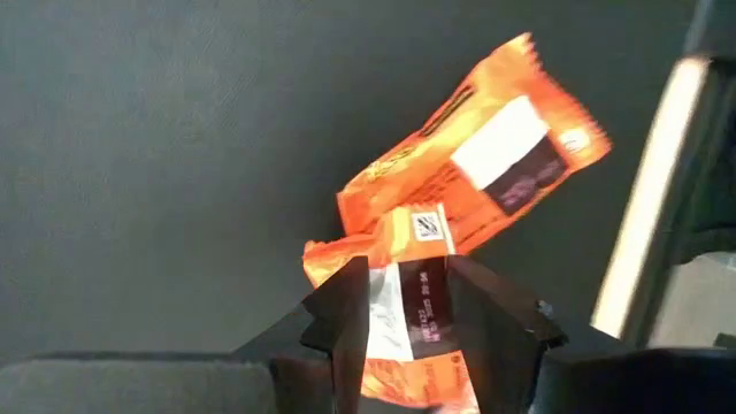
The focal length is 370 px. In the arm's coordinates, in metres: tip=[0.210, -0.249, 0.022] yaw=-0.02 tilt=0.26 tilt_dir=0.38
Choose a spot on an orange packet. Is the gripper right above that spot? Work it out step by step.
Orange packet: at (461, 219)
Where the gripper would land: (405, 275)
Gap right in the image ~ 0.023 m
Gap up in the image ~ 0.012 m
Image right, in the arm's axes = (cos(yaw), sin(yaw)) = (cos(-0.02), sin(-0.02)) = (1.000, -0.020)
Image up, in the arm's axes = (-sin(yaw), cos(yaw)) = (0.020, 1.000)
Move = gap right * image right + gap up * image up = 0.023 * (1.000, -0.020) + 0.012 * (0.020, 1.000) = (0.023, 0.012) m
New position = tip + move = (0.210, -0.249) + (0.023, 0.012) = (0.233, -0.237) m
Distance to move = sqrt(0.023**2 + 0.012**2) = 0.026 m
Lined up (within 0.02 m)? 0.026 >= 0.02, so no
